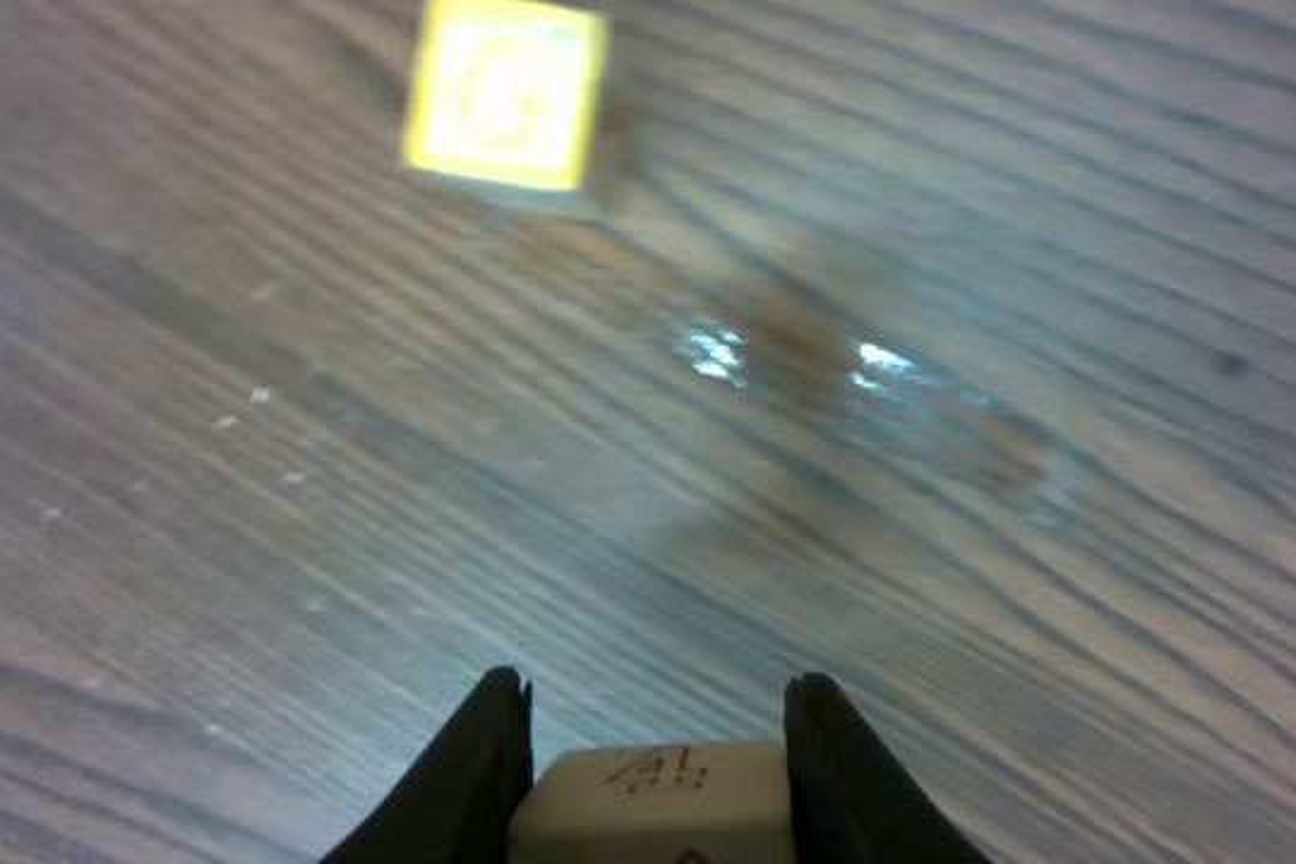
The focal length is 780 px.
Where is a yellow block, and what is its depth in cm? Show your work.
Position in the image: (512, 56)
Opposite edges: (416, 75), (596, 106)
Size in the image = sqrt((596 - 416)^2 + (106 - 75)^2) = 183 px
Real size ≈ 3.2 cm
Depth = focal length * real size / size in the image = 780 * 3.2 / 183 = 13.6 cm
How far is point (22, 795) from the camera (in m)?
0.190
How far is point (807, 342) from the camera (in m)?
0.157
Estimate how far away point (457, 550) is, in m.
0.170
